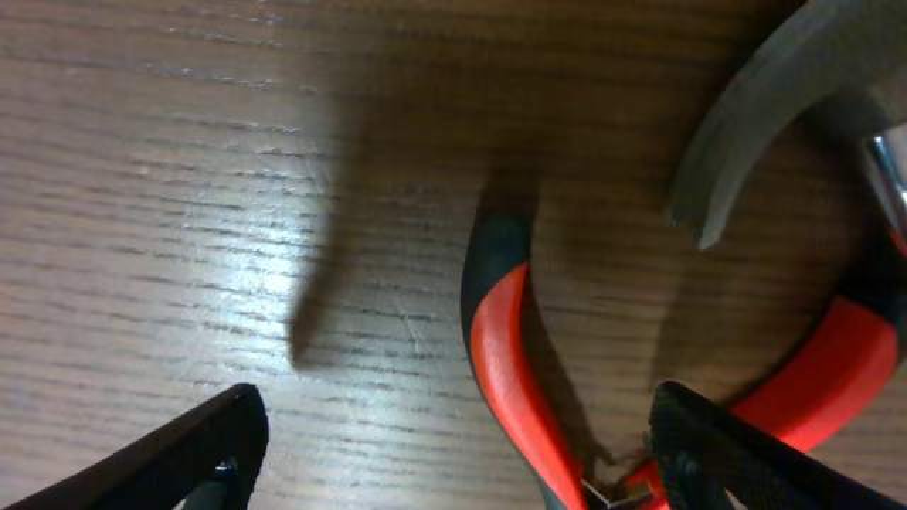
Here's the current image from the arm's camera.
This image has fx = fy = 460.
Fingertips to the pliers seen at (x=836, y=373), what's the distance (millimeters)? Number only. 78
